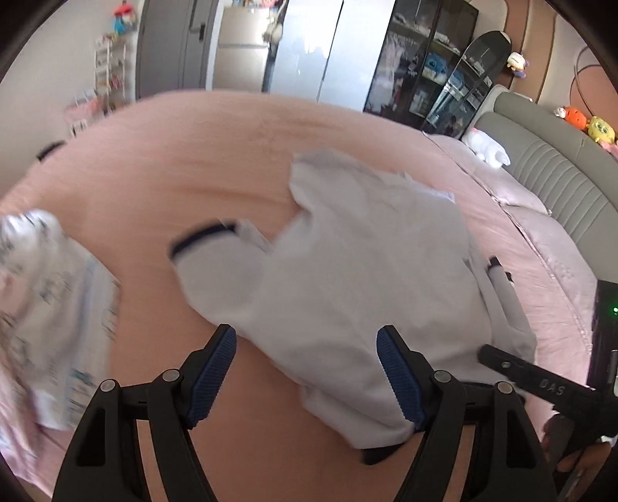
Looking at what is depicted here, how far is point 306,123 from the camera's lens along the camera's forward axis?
63.6 cm

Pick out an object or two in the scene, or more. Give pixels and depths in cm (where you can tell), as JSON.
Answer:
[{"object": "white shirt", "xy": [348, 270], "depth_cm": 23.4}, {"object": "pink bed", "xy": [174, 162], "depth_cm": 35.4}, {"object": "fridge", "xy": [241, 50]}]

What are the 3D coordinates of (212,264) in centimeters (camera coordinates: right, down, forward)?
(-8.4, -0.4, 20.3)

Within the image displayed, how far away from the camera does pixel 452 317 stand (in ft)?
0.71

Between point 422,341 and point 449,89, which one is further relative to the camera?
point 449,89

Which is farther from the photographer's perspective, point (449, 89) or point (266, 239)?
point (449, 89)

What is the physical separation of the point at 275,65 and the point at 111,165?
1686 mm

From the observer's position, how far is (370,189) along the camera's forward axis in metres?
0.39

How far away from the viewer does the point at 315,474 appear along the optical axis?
0.395 feet

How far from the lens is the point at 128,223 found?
23.9 cm

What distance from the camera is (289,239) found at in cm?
26.0

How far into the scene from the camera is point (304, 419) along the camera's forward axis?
14.9cm

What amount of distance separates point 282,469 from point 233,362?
8.9 centimetres

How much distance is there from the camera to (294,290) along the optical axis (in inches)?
7.79

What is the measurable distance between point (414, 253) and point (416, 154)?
0.60m

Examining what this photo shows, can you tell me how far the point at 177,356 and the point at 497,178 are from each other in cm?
116.1

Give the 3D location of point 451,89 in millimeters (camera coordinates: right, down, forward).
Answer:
(1286, -1599, 1397)

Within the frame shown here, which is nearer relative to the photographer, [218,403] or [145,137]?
[218,403]
